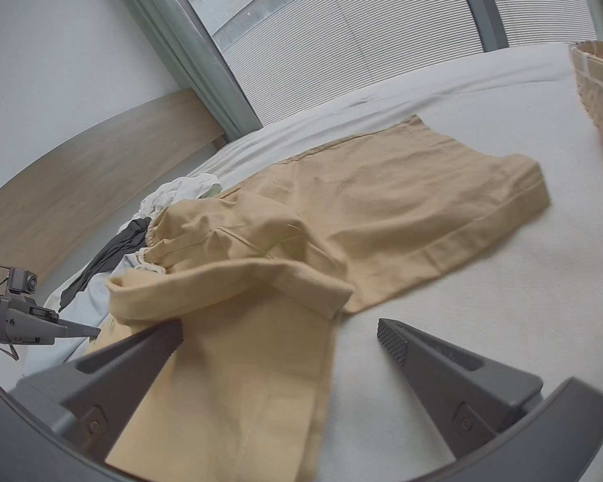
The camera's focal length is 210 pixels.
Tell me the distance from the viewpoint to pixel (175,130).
941mm
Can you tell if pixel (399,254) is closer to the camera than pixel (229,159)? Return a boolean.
true
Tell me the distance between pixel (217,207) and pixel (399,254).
134mm
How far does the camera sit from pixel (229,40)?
858mm
